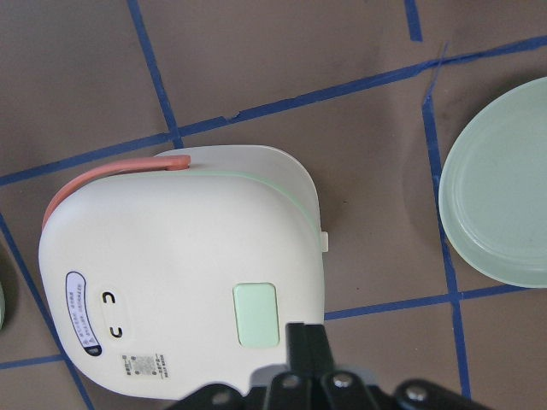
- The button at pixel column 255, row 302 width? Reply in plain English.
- Around 2.5 cm across.
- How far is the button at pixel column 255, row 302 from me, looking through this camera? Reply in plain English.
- The camera is 23.5 cm from the button at pixel column 255, row 302.
